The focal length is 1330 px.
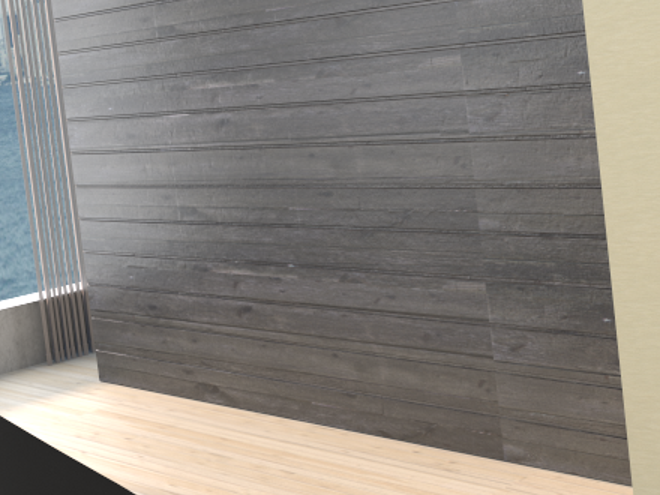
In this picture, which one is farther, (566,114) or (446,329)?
(446,329)

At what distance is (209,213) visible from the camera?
14.6ft

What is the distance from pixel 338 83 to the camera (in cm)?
388

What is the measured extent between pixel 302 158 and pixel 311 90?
8.5 inches

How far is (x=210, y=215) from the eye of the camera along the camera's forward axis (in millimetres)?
4446

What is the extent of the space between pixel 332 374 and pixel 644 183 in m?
2.11

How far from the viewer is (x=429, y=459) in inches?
149

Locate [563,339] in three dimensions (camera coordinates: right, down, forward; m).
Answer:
(0.60, 0.23, 3.46)

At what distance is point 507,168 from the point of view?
11.4ft

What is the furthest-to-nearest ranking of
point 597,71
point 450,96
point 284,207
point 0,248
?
1. point 0,248
2. point 284,207
3. point 450,96
4. point 597,71

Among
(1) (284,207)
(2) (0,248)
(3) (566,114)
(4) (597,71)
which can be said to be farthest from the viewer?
(2) (0,248)

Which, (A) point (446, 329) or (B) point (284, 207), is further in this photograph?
(B) point (284, 207)

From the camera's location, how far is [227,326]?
4491 mm

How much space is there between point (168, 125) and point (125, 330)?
0.86 metres

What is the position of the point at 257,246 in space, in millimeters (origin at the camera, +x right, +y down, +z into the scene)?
(-235, -4, 4299)

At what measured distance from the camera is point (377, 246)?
3.90m

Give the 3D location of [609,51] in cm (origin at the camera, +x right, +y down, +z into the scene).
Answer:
(45, -32, 215)

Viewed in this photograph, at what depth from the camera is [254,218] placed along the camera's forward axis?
4.28m

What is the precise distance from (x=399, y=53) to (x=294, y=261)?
2.70ft

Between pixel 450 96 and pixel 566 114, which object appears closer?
pixel 566 114

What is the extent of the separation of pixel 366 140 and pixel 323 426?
0.95 m

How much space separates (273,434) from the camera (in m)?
4.19

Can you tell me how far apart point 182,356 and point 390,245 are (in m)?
1.17
